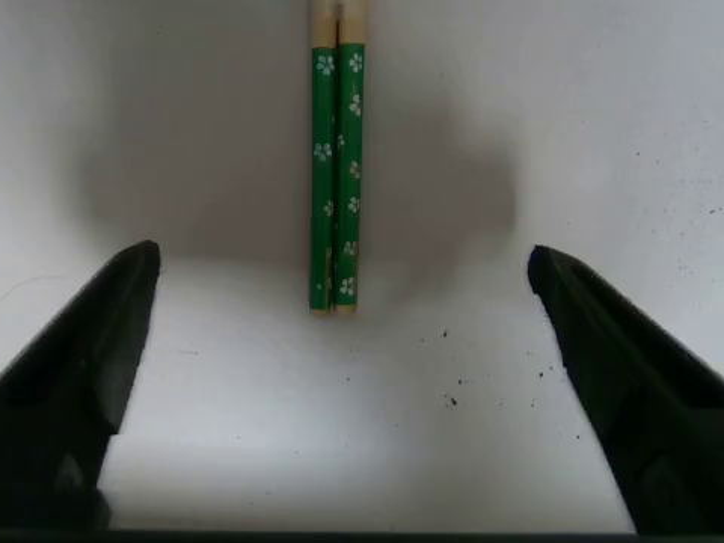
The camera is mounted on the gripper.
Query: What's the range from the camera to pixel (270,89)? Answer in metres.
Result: 0.137
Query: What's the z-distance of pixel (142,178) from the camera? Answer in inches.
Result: 5.6
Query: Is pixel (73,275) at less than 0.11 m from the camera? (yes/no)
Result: No
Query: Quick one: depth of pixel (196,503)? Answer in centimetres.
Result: 17.7
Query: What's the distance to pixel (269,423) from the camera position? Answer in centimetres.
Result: 16.9
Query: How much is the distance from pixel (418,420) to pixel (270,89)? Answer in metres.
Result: 0.117
